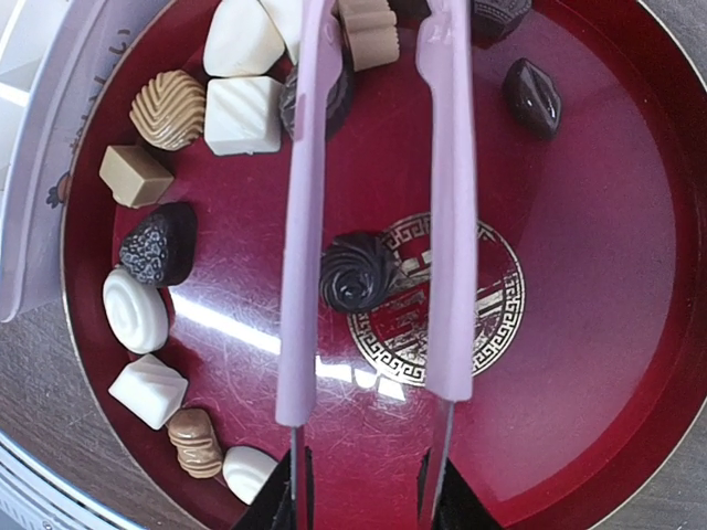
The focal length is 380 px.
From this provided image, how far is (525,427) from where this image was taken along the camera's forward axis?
151 millimetres

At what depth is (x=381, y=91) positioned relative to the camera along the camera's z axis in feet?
0.419

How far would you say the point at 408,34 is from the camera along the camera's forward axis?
4.85 inches

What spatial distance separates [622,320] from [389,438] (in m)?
0.119

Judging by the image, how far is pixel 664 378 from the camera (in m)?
0.144

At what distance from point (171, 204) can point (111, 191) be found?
0.030 metres

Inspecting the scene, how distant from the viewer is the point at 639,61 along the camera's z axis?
11.4cm

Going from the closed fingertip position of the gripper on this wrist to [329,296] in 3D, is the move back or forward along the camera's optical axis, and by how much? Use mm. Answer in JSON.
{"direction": "forward", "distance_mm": 33}

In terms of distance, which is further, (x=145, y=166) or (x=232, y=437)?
(x=232, y=437)

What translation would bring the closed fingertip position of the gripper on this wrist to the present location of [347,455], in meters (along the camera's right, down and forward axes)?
(-0.007, 0.033, 0.062)

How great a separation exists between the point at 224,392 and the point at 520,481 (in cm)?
15.2

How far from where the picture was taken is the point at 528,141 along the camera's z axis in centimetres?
13.0

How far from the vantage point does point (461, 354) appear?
6.3 centimetres

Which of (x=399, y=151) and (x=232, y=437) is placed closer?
(x=399, y=151)

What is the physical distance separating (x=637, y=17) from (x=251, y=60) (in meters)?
0.151

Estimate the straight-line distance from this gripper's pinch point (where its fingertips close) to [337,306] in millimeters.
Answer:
53

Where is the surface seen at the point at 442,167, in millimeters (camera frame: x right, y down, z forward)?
(17, -19, 74)

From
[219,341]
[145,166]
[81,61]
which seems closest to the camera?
[81,61]

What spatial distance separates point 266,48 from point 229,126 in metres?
0.030

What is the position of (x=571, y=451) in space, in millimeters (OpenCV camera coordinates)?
(108, 96, 153)

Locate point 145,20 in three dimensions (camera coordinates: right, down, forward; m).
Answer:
(-0.083, -0.095, 0.109)

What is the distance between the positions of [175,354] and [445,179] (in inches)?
5.36

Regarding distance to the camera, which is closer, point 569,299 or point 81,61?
point 81,61

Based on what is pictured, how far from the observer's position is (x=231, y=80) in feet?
0.372

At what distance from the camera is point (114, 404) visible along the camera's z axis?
134mm

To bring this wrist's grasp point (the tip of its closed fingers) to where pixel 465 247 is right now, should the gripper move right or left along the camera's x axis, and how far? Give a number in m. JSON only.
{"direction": "right", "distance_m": 0.018}

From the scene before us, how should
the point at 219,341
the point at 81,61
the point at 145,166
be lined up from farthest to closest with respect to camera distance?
the point at 219,341 > the point at 145,166 > the point at 81,61
